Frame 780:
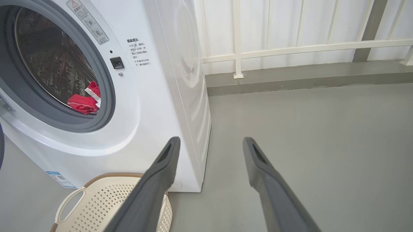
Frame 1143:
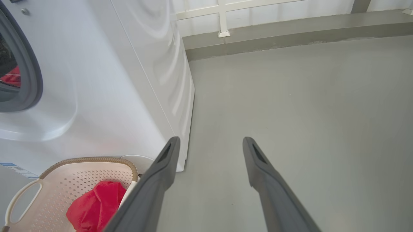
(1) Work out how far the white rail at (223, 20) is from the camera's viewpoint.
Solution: 939 mm
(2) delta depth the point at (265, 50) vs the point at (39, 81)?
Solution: 666 mm
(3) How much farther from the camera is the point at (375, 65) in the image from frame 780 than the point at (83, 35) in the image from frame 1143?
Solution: 833 mm
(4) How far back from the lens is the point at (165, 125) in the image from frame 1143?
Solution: 360 mm
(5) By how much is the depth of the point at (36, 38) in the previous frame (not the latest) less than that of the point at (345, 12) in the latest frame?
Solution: 524 mm
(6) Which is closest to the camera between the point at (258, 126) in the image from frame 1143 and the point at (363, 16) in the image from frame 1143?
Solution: the point at (258, 126) in the image from frame 1143
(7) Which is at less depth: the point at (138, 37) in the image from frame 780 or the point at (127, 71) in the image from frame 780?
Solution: the point at (138, 37) in the image from frame 780
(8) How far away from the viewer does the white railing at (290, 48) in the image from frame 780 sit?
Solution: 1038 mm
